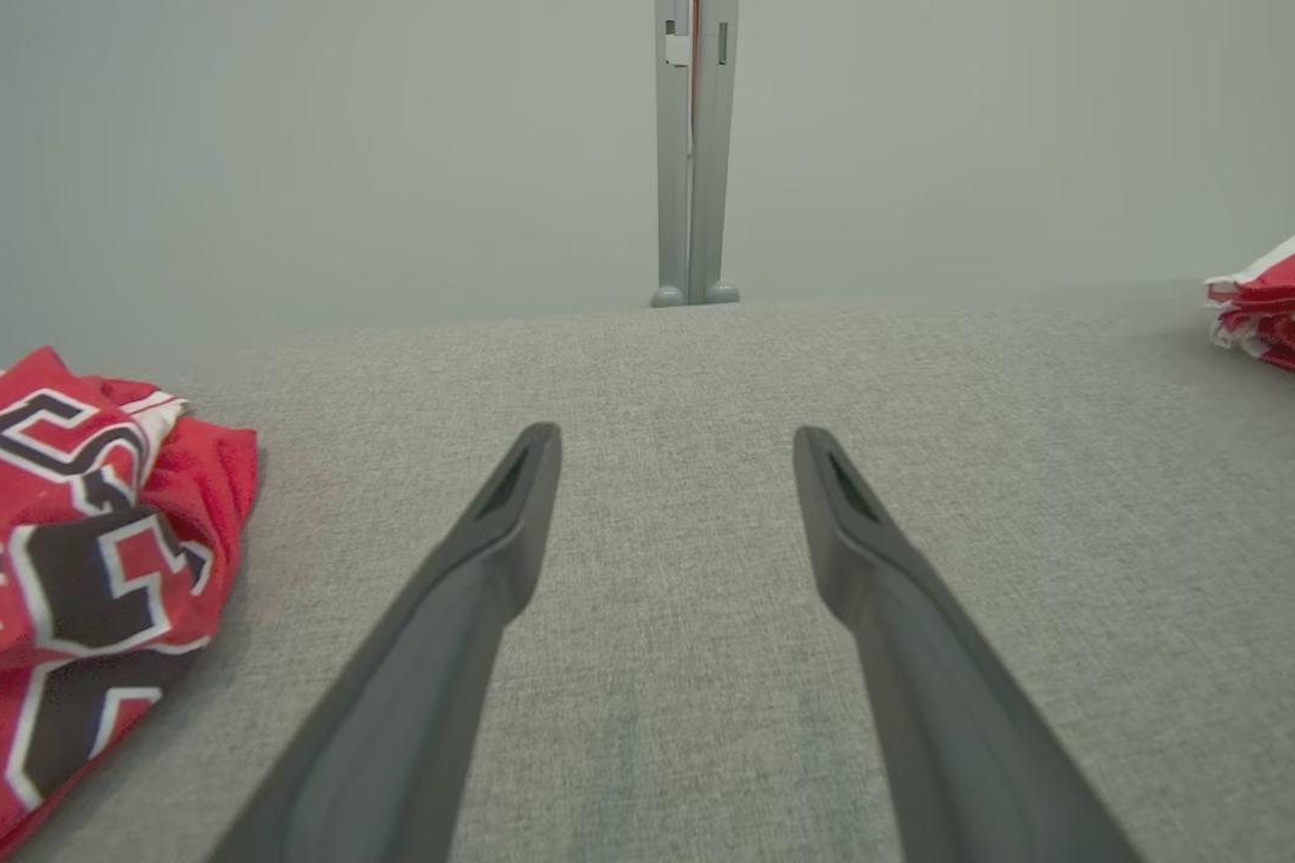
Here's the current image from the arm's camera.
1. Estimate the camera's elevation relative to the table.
150 millimetres.
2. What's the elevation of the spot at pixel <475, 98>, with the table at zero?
65 millimetres.
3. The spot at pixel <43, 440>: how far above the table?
59 millimetres.
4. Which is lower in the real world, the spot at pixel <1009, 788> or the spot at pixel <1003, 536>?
The spot at pixel <1003, 536>.
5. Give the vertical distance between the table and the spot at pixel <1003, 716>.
93 millimetres.
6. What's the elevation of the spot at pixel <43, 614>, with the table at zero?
50 millimetres.
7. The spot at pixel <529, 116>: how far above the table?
47 millimetres.
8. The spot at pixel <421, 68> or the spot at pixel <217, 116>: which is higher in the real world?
The spot at pixel <421, 68>.
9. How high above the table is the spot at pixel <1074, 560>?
0 millimetres.
